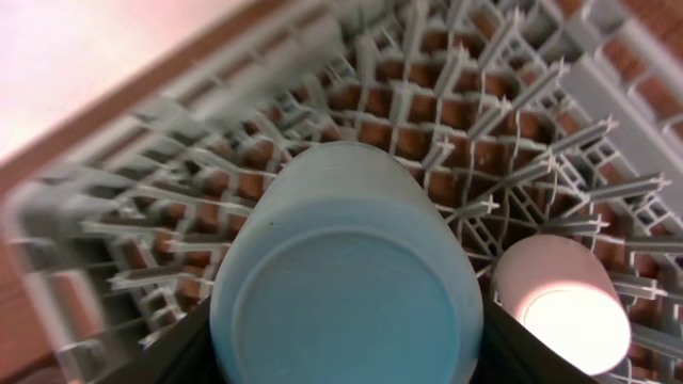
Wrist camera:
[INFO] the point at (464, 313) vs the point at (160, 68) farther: the point at (160, 68)
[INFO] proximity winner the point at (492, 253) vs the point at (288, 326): the point at (288, 326)
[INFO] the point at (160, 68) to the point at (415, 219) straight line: 285 mm
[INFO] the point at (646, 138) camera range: 283 mm
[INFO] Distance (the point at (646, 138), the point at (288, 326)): 347 mm
